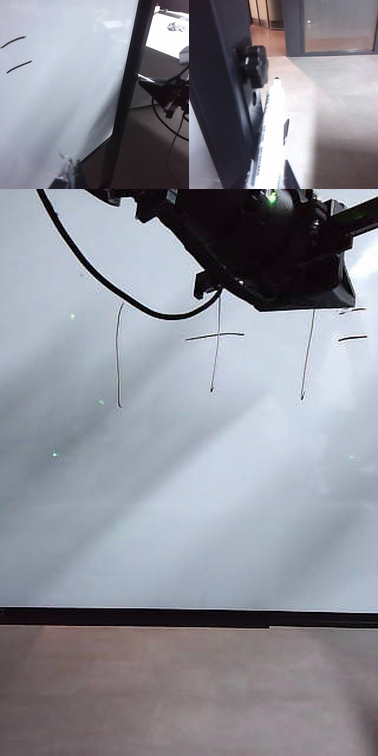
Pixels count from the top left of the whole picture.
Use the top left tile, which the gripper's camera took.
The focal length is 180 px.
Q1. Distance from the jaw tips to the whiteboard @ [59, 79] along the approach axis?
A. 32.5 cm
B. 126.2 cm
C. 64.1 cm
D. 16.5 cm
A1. D

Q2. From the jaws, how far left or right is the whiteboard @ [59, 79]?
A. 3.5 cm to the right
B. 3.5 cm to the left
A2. B

